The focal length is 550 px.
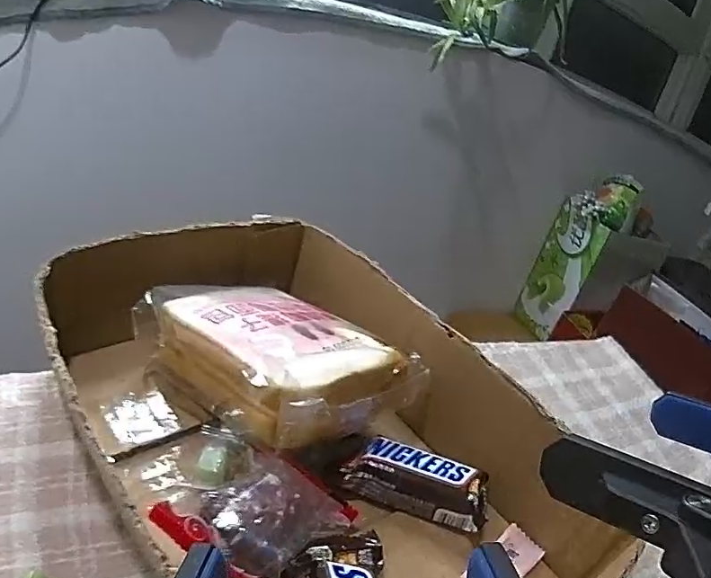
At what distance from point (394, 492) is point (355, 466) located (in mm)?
20

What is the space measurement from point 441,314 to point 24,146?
2.189 ft

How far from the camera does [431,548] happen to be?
0.701 ft

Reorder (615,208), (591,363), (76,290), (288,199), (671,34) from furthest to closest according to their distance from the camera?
(671,34) > (615,208) > (288,199) > (591,363) > (76,290)

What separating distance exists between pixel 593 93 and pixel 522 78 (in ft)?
0.468

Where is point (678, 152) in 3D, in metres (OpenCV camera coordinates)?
(0.595, -0.288, 0.894)

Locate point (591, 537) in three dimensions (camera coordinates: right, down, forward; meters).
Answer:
(0.105, 0.103, 0.207)

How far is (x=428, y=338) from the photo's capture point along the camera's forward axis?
0.897 ft

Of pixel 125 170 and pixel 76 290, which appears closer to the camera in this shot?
pixel 76 290

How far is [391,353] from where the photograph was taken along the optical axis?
0.247 metres

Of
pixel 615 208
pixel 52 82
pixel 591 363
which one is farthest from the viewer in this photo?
pixel 615 208

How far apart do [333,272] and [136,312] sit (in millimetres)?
116

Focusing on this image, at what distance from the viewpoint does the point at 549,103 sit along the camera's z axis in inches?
29.42

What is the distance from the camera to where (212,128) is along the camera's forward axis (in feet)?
1.962

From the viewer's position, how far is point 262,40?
0.566 meters

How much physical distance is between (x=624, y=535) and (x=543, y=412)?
6.5 cm

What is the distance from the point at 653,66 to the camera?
170.5 centimetres

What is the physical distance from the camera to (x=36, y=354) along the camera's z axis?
0.639 meters

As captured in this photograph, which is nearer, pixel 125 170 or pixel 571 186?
pixel 125 170

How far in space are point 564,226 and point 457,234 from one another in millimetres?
196

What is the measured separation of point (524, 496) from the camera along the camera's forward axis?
23.4 cm

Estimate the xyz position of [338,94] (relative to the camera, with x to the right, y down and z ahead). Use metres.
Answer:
(-0.019, -0.235, 0.635)

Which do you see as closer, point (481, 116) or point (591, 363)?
point (591, 363)
